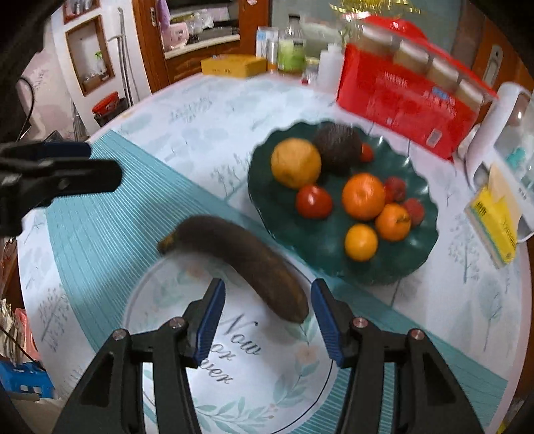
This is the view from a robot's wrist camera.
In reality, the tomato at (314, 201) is 4 centimetres wide.
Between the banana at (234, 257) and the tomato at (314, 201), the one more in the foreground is the banana.
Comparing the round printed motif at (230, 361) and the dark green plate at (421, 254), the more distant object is the dark green plate.
